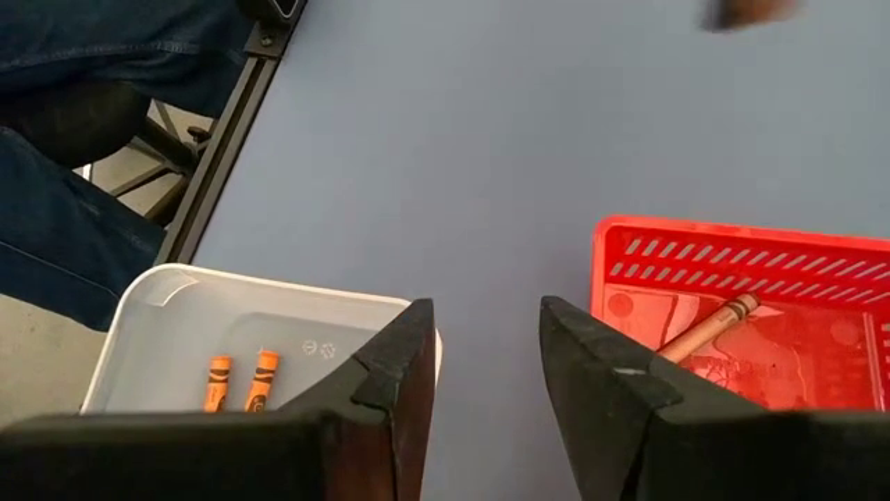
To keep the part of the red tray @ (x=801, y=359) in the shot while discarding one half, right or left, which half goes? Answer in JSON.
=> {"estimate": "left"}
Where would you grab the orange crayon @ (x=260, y=387), its left or right side, to pull it out toward the nearest side edge of the image? Answer in JSON.
=> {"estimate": "left"}
